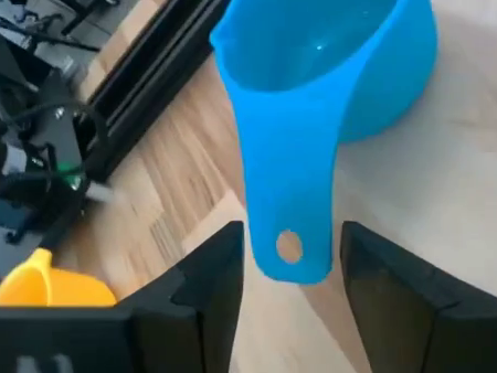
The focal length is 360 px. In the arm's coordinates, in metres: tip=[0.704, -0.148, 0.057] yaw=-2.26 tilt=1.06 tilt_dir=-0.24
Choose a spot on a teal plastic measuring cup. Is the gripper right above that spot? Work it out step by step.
Teal plastic measuring cup: at (327, 97)
Where the gripper would land: (301, 242)
Offset right in the image ~ 0.021 m
Offset up in the image ~ 0.037 m
Image right, in the arm's axes = (cos(yaw), sin(yaw)) = (cos(-2.26), sin(-2.26)) = (-0.636, -0.772)
Image up, in the arm's axes = (-sin(yaw), cos(yaw)) = (0.772, -0.636)
Move = offset right * image right + offset up * image up = 0.021 * (-0.636, -0.772) + 0.037 * (0.772, -0.636) = (0.015, -0.040) m
Target = tip + move = (0.704, -0.148) + (0.015, -0.040) = (0.719, -0.188) m
Length of the move = sqrt(0.015**2 + (-0.040)**2) = 0.043 m
Lined up (within 0.02 m)? 0.043 >= 0.02, so no
